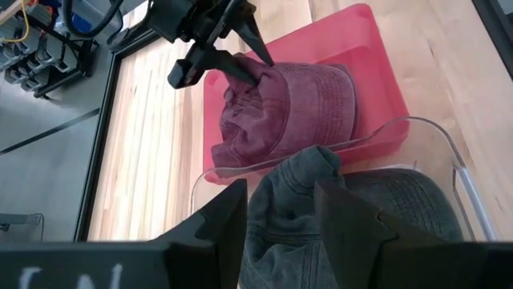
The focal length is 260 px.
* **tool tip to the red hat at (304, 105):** 21.4 centimetres.
